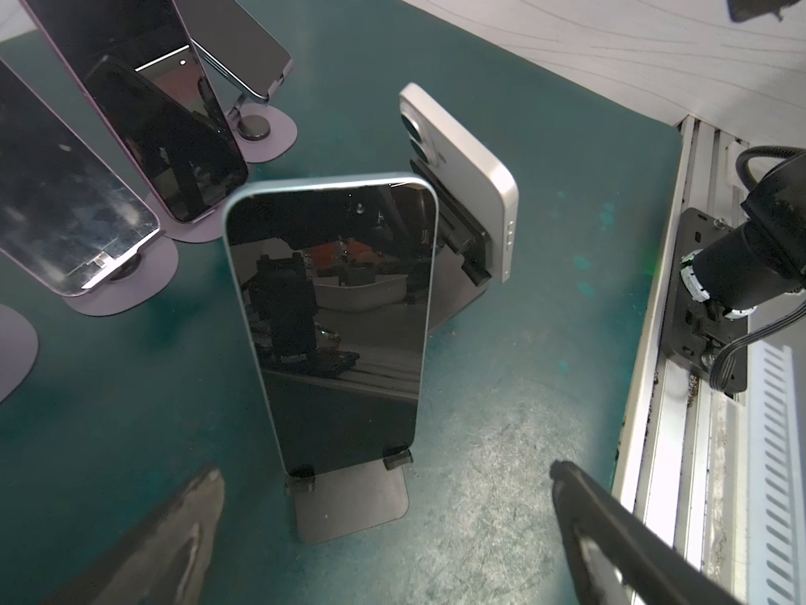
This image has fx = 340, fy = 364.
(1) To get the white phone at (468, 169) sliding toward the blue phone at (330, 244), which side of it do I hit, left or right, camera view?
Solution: right
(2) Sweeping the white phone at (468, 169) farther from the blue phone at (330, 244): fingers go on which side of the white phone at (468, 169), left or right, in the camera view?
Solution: left
